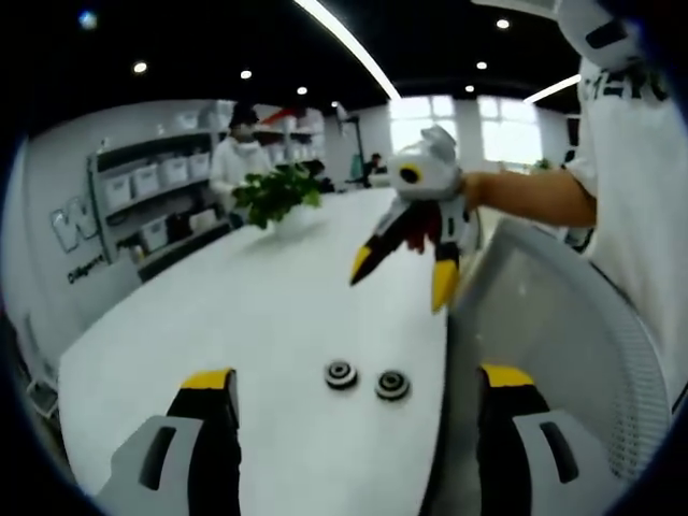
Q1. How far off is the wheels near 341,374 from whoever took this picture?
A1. About 0.264 m

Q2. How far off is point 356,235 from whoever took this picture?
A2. About 0.800 m

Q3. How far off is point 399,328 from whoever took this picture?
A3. About 0.356 m

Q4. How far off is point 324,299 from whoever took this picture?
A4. About 0.468 m

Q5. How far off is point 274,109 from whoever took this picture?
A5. About 3.161 m

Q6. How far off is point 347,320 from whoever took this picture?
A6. About 0.394 m

